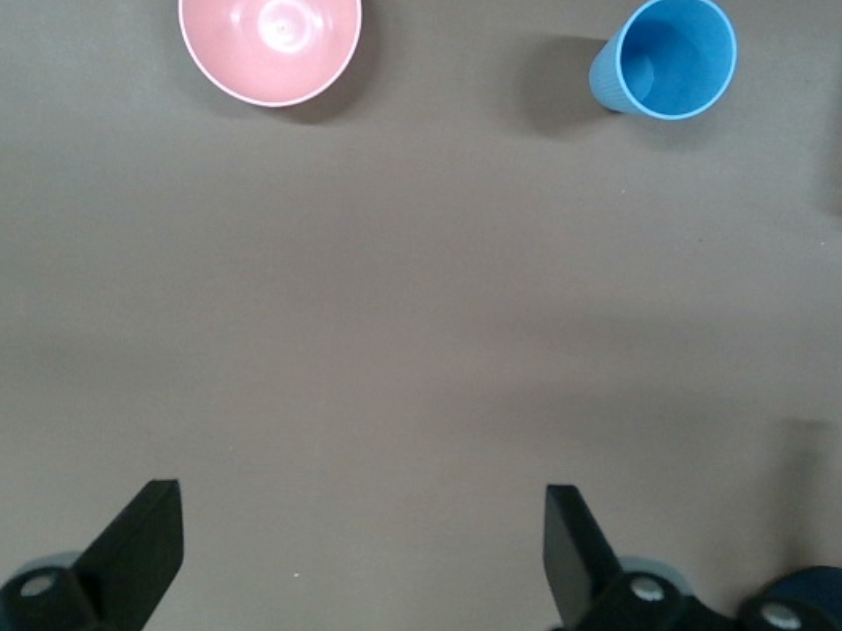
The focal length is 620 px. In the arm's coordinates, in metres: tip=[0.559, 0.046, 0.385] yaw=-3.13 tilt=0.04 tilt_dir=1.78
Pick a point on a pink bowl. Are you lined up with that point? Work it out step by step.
Pink bowl: pixel (270, 7)
Where the gripper would land: (389, 274)
Gap right in the picture ≈ -0.091 m
Gap up in the picture ≈ 0.222 m
Picture right, in the arm's axes = (cos(yaw), sin(yaw)) = (cos(-3.13), sin(-3.13)) = (-1.000, -0.012)
Picture up, in the arm's axes = (-sin(yaw), cos(yaw)) = (0.012, -1.000)
Move = gap right * picture right + gap up * picture up = -0.091 * (-1.000, -0.012) + 0.222 * (0.012, -1.000) = (0.094, -0.221) m
New position = tip + move = (0.559, 0.046) + (0.094, -0.221) = (0.653, -0.175) m
Length of the move = sqrt(0.094^2 + (-0.221)^2) = 0.240 m
Lined up (within 0.02 m)? 0.240 >= 0.02, so no
